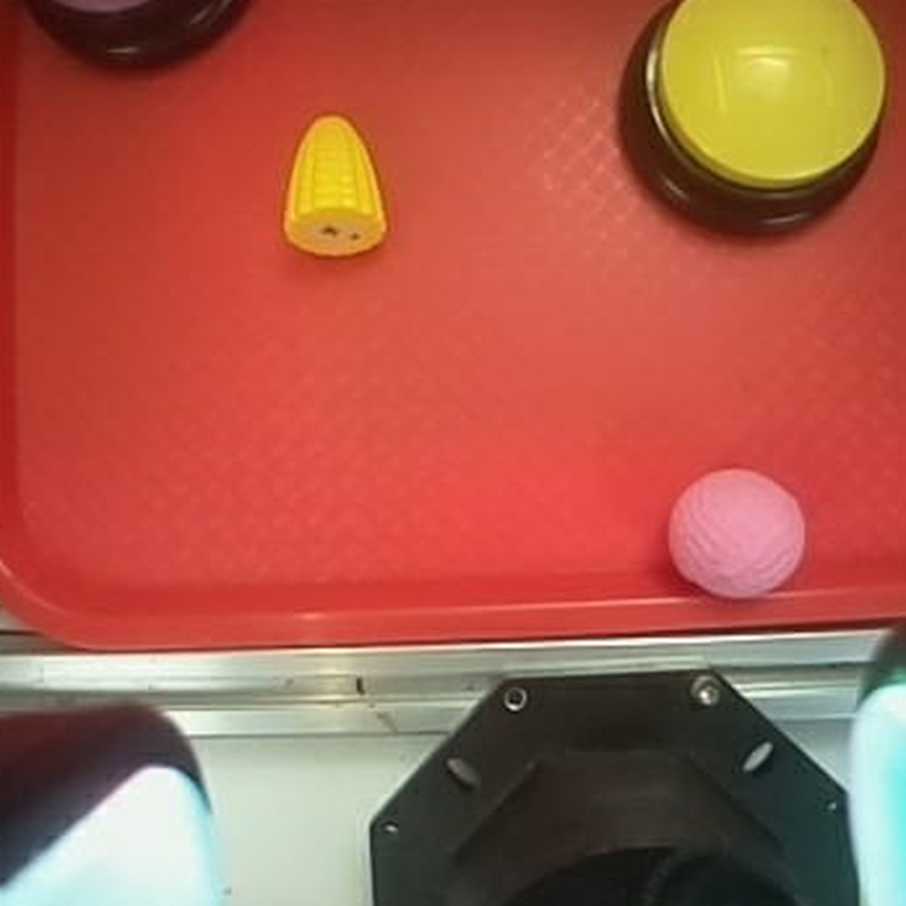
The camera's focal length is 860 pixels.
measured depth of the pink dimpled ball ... 254 mm.
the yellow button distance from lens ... 252 mm.
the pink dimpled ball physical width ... 41 mm.
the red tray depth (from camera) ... 280 mm.
